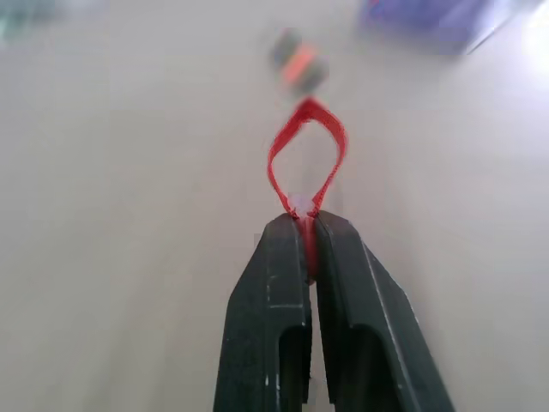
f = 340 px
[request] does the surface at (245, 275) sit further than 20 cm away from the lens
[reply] No
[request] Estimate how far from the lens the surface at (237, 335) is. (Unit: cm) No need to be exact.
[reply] 6 cm, roughly.
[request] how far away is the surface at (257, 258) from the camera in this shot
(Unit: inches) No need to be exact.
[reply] Roughly 3 in.
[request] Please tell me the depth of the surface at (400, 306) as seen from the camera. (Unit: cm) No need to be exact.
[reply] About 6 cm.
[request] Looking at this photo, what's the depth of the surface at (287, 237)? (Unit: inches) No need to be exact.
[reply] 3 in.
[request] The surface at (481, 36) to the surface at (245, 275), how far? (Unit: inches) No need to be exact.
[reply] Close to 12 in.
